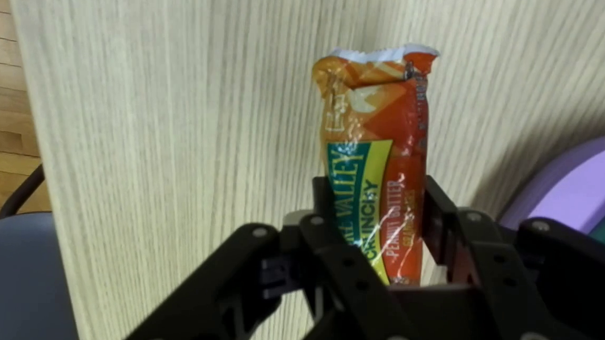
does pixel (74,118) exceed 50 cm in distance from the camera no
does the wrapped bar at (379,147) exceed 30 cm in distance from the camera no
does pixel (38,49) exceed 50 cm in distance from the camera no
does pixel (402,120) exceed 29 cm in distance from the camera no
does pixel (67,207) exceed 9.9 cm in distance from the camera yes
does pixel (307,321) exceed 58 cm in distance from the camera no
